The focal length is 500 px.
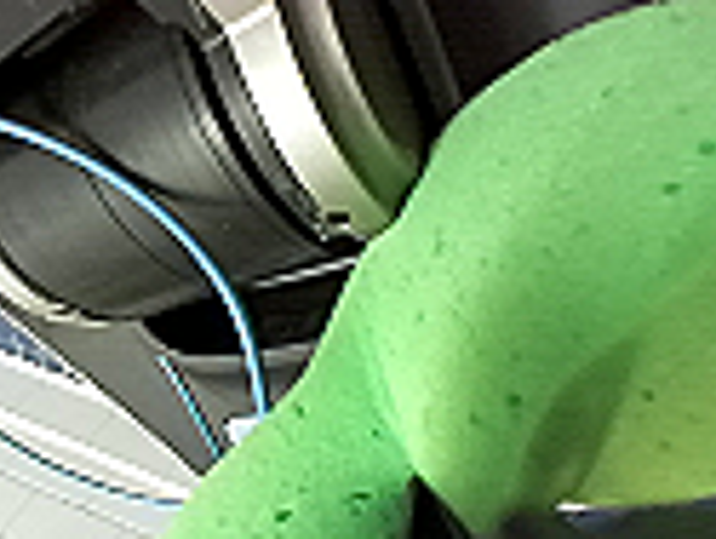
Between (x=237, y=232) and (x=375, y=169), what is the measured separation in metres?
0.049

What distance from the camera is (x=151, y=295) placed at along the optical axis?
195 millimetres

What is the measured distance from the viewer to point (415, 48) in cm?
16.8

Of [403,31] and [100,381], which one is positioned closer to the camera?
[403,31]

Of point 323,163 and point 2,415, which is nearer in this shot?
point 323,163

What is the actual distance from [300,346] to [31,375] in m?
0.936

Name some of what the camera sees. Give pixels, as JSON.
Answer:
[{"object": "blue cable", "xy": [203, 260]}, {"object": "bright green sponge", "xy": [587, 289]}]

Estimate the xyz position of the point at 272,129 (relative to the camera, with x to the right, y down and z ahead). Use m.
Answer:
(-0.023, -0.038, 0.135)

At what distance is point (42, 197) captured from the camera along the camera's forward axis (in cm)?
17.3

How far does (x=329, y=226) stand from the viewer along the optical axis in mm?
155

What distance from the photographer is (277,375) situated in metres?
0.287

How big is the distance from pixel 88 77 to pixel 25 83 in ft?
0.095

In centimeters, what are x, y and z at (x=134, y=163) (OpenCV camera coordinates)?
(-6.9, -3.3, 15.4)

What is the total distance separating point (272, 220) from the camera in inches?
6.10

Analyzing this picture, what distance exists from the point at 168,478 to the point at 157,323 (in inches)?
26.49

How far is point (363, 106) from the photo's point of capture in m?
0.138

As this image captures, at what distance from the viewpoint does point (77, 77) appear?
156mm

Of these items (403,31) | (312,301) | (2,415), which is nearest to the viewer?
(403,31)
